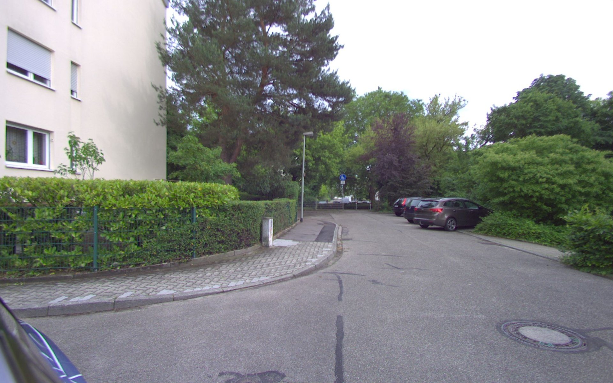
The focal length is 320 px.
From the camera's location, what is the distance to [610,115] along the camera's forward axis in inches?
1189

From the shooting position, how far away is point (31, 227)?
5335 millimetres

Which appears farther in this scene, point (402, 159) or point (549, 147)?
point (402, 159)

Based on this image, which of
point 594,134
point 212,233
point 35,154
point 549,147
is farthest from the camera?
point 594,134

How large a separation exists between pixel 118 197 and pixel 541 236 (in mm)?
14378

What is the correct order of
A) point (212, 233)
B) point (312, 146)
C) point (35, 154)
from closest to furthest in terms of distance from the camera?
point (212, 233) < point (35, 154) < point (312, 146)

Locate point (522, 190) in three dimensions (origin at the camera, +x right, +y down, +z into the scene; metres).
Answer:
(8.83, -0.01, 12.75)

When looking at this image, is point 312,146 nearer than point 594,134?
Yes

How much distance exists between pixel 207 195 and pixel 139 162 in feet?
38.0

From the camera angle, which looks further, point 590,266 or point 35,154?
point 35,154

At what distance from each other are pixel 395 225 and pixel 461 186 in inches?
308

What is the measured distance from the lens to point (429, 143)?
3087cm

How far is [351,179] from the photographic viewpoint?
50.4 meters

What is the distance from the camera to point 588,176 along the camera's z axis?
12037mm

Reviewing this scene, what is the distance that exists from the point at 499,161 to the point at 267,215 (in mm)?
9946

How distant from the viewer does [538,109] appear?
27842mm

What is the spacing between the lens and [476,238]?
39.5 feet

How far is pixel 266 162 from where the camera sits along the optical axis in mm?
16551

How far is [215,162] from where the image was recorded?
460 inches

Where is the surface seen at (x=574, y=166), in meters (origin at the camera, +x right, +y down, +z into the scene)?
(10.45, -0.89, 12.21)

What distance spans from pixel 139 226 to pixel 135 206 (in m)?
0.75

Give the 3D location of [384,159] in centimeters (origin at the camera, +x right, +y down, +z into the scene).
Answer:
(711, -258, 2730)

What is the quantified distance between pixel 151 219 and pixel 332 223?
12.2 meters
